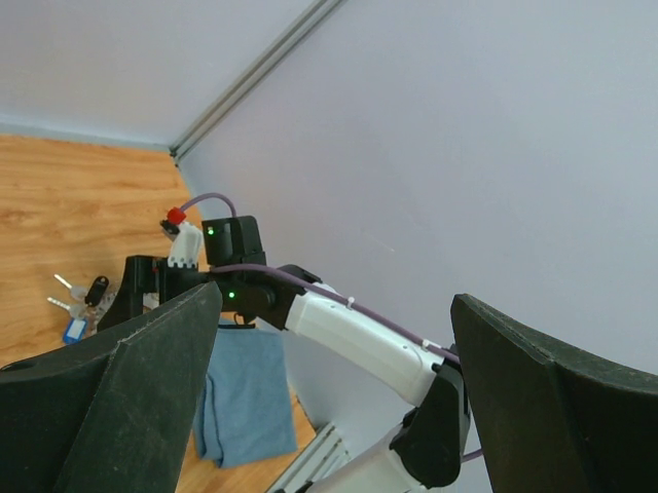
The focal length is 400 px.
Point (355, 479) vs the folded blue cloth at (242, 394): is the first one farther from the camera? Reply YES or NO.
NO

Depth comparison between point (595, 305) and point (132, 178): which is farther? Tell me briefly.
Of point (595, 305) and point (132, 178), the more remote from the camera is point (132, 178).

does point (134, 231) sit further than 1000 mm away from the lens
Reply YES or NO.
NO

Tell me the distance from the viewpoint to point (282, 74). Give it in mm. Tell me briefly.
The camera sees point (282, 74) at a depth of 834 mm.

